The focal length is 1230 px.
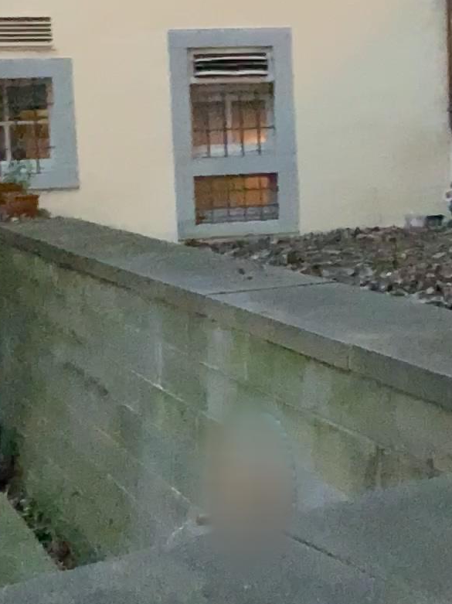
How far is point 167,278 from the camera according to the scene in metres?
4.22

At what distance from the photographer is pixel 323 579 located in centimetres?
146

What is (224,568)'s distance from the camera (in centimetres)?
151

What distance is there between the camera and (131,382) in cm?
451

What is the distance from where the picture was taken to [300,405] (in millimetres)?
3267

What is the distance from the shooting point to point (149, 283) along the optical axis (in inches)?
170
